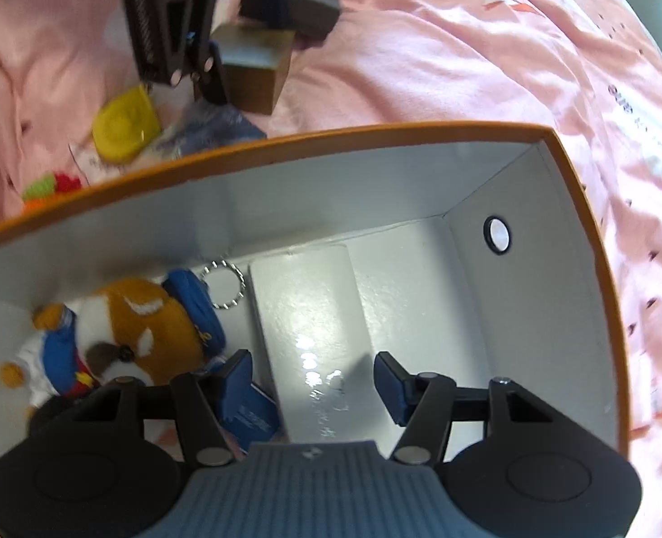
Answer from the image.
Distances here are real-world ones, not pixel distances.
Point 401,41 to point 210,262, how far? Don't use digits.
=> Twenty-two centimetres
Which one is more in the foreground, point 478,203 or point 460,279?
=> Point 478,203
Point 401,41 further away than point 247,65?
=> Yes
